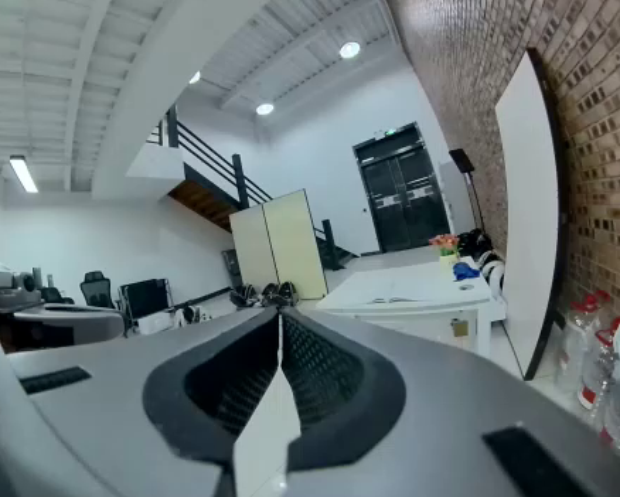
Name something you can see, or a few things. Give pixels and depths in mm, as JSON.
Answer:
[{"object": "book", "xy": [402, 300], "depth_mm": 944}]

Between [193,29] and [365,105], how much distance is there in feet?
19.474

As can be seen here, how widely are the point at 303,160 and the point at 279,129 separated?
1581 millimetres

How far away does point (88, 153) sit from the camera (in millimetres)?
1842

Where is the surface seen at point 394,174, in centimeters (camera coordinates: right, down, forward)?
(243.0, -200.2, 566.3)

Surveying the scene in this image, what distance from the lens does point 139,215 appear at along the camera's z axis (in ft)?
11.773

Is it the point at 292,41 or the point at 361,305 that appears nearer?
the point at 361,305

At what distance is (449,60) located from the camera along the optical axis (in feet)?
6.066

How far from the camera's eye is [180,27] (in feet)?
2.349

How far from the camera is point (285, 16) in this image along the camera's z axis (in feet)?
10.186

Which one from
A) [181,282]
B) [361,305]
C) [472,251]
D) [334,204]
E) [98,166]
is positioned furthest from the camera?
[334,204]

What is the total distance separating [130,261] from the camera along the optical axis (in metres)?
3.366

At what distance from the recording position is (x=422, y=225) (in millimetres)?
5593

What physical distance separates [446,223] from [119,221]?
25.122 feet

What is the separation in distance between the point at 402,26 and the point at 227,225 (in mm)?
6426

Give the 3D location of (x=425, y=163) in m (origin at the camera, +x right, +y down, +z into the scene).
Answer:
(3.192, -2.170, 5.199)

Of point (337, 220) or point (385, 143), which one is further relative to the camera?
point (337, 220)

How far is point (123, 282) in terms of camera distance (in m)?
3.194
